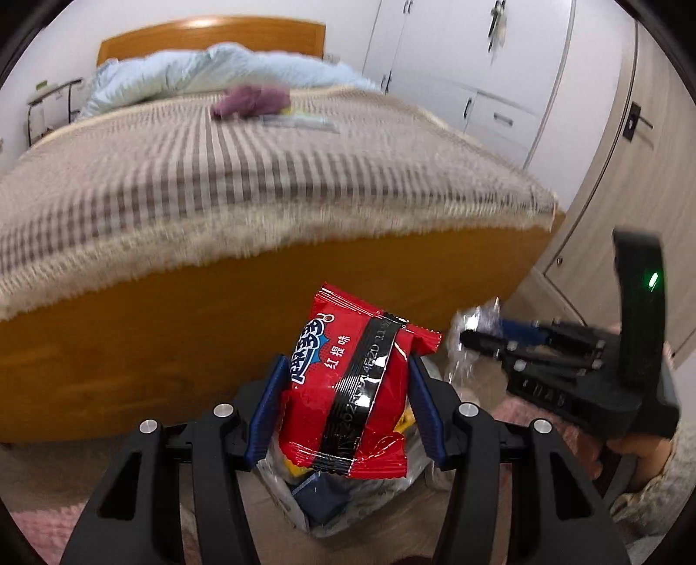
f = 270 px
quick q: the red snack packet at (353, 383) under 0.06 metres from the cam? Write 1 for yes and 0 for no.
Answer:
0
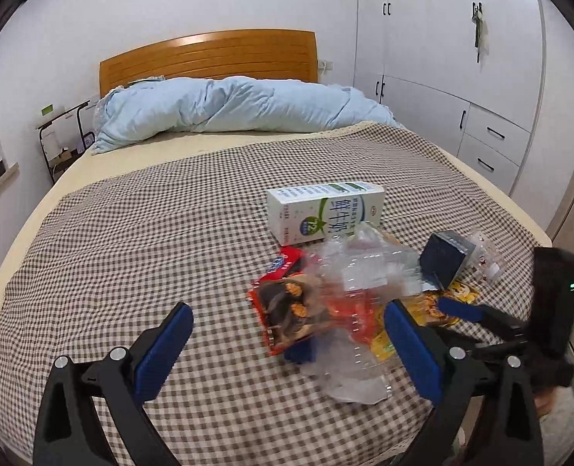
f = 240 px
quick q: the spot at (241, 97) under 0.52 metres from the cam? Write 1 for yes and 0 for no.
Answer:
0
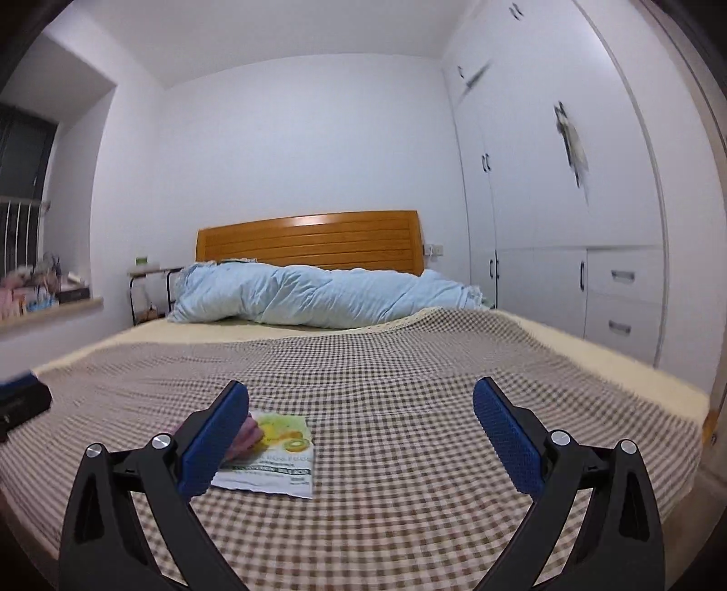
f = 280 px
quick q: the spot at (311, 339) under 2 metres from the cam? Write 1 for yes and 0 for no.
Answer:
1
